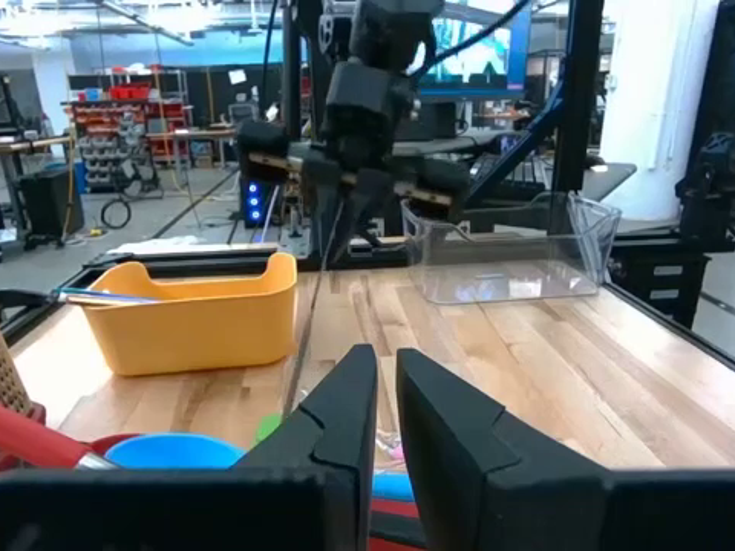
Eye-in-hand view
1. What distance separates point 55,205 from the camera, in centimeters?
339.5 centimeters.
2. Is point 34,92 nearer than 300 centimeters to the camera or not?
No.
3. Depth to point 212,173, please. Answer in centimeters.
453.5 centimeters.
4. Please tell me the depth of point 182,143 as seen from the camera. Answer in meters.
4.360 meters.
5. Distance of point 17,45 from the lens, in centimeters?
391.2 centimeters.
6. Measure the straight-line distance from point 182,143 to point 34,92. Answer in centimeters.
120.9 centimeters.
